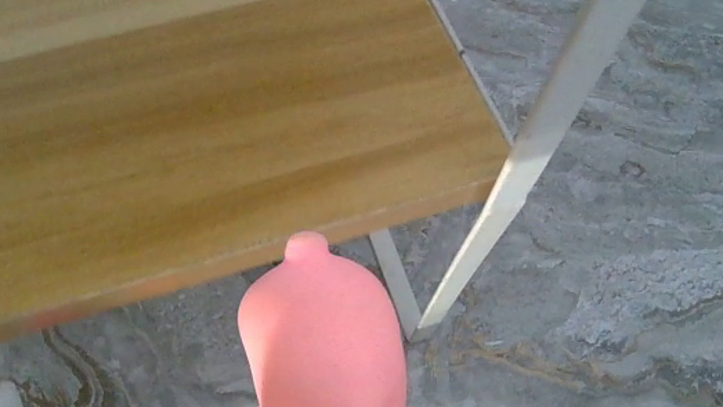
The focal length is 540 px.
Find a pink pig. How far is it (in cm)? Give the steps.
Pixel: (320, 332)
Opposite edges: (259, 404), (406, 370)
Apparent size = √((406 − 259)² + (404 − 370)²) = 151 px
True size ≈ 2.5 cm
Depth = focal length × true size / apparent size = 540 × 2.5 / 151 = 8.9 cm
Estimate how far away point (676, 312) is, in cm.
29.0
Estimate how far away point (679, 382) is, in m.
0.275
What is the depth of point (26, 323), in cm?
12.7
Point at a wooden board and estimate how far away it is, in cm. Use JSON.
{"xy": [120, 104], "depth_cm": 14.5}
